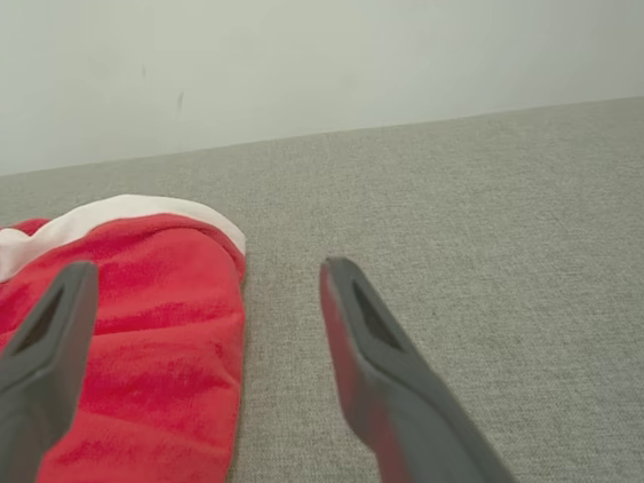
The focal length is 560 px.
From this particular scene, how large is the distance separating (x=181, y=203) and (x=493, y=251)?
154 millimetres

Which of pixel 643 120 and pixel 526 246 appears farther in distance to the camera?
pixel 643 120

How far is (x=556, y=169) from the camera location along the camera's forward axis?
0.361 meters

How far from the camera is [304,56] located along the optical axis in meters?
0.600

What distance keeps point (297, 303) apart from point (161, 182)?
185 millimetres

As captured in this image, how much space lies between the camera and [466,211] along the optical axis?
0.323 metres

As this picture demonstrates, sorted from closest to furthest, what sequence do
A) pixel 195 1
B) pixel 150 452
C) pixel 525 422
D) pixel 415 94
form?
pixel 150 452, pixel 525 422, pixel 195 1, pixel 415 94

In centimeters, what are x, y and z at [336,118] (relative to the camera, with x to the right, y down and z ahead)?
(1.5, -13.5, 63.1)

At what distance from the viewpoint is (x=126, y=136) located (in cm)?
62.3

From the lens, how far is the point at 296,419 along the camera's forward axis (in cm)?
21.1

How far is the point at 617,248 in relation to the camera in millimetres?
286

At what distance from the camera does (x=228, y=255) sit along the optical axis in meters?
0.257

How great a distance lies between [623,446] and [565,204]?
0.513ft

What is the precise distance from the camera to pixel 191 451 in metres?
0.176

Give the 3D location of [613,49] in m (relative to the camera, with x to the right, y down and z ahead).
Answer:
(0.292, -0.194, 0.620)

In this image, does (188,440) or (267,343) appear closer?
(188,440)

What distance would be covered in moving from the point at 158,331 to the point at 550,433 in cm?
14.3

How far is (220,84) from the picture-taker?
606 mm

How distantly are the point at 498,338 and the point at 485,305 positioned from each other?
0.066 ft

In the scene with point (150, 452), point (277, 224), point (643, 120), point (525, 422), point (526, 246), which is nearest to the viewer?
point (150, 452)

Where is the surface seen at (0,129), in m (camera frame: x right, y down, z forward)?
(-0.374, -0.133, 0.607)

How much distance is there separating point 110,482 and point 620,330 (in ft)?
0.664

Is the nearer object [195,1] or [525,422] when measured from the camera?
[525,422]
